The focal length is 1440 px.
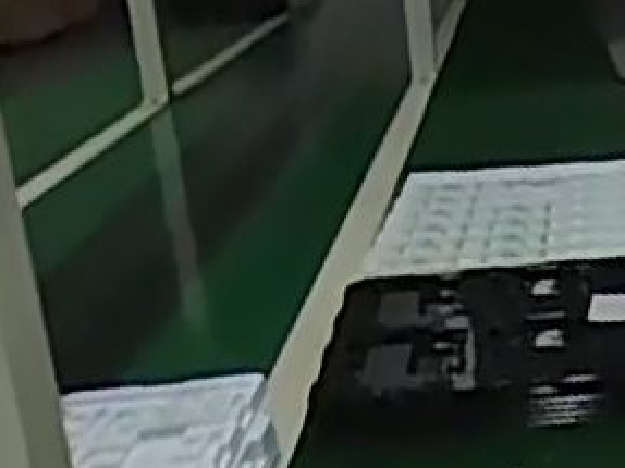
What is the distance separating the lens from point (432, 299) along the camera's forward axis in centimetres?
108.6

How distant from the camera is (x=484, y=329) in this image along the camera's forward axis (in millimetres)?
1017

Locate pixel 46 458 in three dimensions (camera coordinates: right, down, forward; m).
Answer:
(-0.090, 0.077, 0.511)

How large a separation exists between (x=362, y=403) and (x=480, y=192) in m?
0.626

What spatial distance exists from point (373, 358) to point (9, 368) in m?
0.507

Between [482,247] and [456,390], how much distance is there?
444mm

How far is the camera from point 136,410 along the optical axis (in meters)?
0.915

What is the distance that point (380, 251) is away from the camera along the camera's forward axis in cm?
137.5

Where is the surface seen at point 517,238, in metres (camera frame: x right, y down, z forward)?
(0.193, 0.003, 1.365)

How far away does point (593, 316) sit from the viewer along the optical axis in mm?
1022

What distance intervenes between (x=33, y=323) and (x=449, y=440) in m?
0.396

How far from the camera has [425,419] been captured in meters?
0.886

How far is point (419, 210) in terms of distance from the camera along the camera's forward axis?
4.829 ft

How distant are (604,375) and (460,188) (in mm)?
615

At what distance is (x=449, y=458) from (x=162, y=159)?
64.41 inches

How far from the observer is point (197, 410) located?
2.987ft

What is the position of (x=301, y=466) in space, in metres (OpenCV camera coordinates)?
(-0.006, 0.134, 0.835)

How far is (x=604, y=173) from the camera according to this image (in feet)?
4.803
